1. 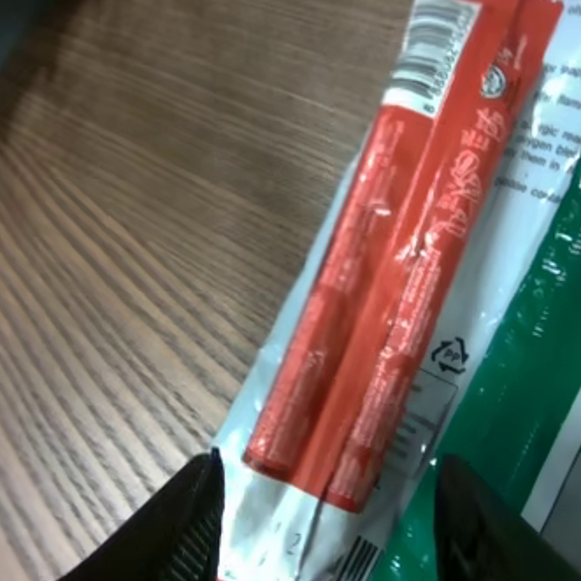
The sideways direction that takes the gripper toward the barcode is right.
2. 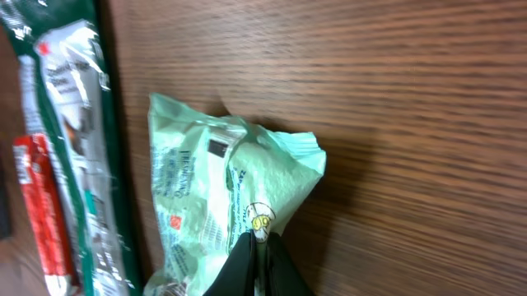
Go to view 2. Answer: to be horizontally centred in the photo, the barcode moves right.
